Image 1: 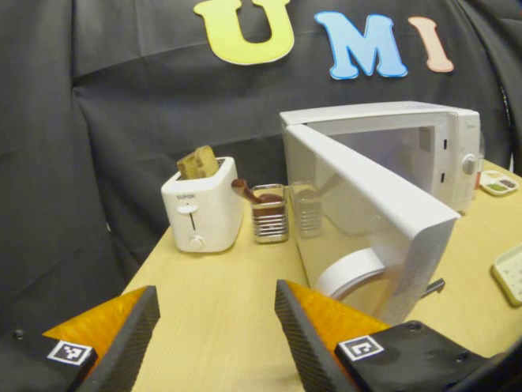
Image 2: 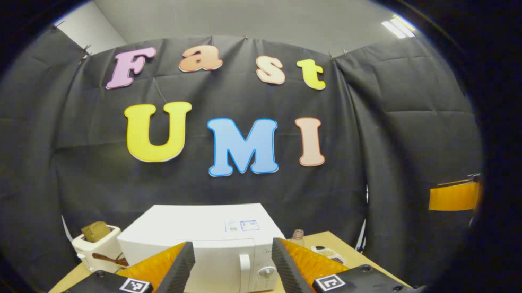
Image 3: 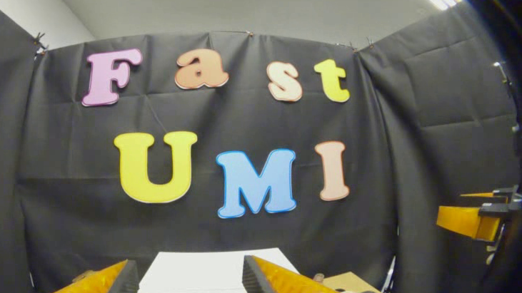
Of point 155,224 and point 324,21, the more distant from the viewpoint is point 324,21.
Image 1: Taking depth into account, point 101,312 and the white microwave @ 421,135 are 61.7 centimeters apart.
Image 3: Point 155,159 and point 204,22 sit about 206.6 centimeters from each other.
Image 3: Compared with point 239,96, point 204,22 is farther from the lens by 106.8 centimeters.
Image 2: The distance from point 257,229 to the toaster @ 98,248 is 55.3 centimeters.
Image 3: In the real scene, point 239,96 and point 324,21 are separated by 191.2 centimeters, point to point.
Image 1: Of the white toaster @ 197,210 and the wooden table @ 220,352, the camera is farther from the white toaster.
